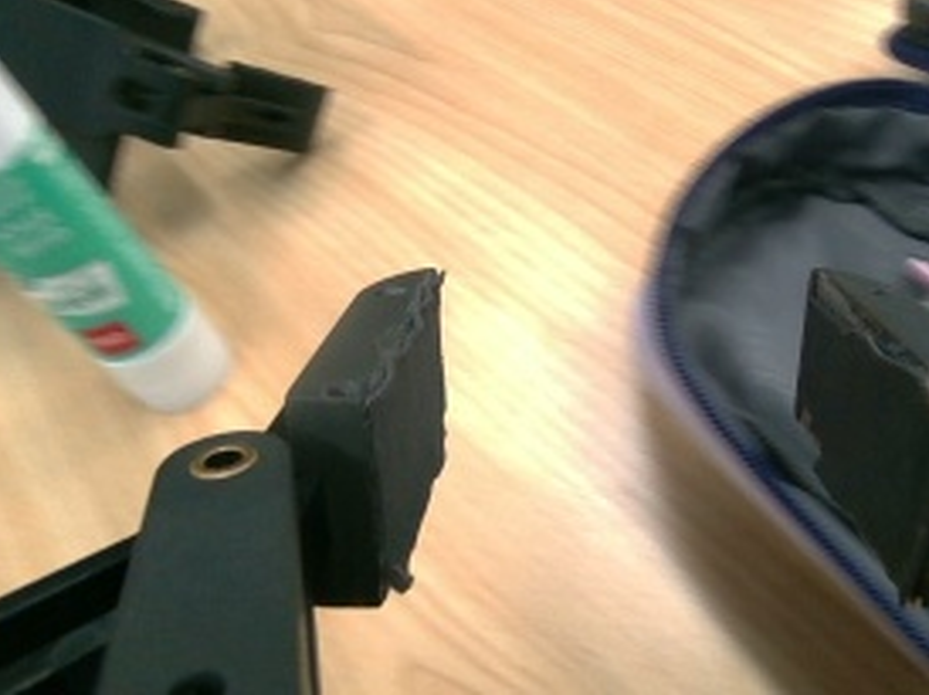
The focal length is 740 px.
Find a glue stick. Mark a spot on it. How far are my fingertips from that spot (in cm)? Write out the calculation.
Where the fingertips would meet: pixel (623, 330), depth ≈ 11.2 cm
Glue stick: pixel (32, 222), depth ≈ 14.3 cm
Ahead = object depth - fingertip depth = 14.3 - 11.2 = 3.1 cm
Right of the fingertips ≈ -11.3 cm
Down from the fingertips ≈ -1.9 cm
Total distance = √(ahead² + right² + down²) = √(3.1² + (-11.3)² + (-1.9)²) = 11.9 cm
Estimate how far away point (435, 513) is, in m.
0.169
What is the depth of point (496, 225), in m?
0.224
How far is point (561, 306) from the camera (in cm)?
20.2
